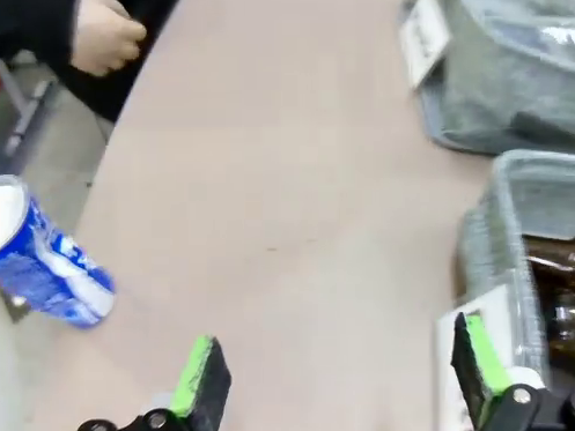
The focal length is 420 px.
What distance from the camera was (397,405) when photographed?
24.5 cm

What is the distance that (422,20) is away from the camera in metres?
0.396

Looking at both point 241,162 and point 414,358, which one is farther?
point 241,162

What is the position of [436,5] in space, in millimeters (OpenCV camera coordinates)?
(145, -212, 364)

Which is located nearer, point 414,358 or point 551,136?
point 414,358

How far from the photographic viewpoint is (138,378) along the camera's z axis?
0.262 meters

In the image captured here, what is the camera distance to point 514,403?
0.267ft

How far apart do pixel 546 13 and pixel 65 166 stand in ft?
5.446

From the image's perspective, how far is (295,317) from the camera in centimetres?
28.3

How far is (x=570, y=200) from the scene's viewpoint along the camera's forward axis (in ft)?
0.947

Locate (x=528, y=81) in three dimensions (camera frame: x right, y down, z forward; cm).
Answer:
(18.4, -10.6, 27.6)

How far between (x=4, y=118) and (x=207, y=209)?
6.726ft

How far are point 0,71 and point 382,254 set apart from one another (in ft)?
6.045

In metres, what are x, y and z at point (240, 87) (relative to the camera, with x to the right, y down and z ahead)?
(-0.050, -0.132, 0.417)

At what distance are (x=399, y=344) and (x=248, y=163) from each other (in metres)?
0.195

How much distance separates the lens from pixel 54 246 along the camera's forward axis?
23.1 cm

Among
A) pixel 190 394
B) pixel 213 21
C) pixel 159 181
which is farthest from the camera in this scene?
pixel 213 21

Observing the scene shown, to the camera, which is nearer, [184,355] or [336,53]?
[184,355]

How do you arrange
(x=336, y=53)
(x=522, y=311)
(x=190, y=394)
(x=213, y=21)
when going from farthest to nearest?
(x=213, y=21), (x=336, y=53), (x=522, y=311), (x=190, y=394)

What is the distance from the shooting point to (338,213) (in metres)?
0.328

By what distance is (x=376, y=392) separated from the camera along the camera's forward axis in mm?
251

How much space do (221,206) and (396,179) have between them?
14.6 centimetres
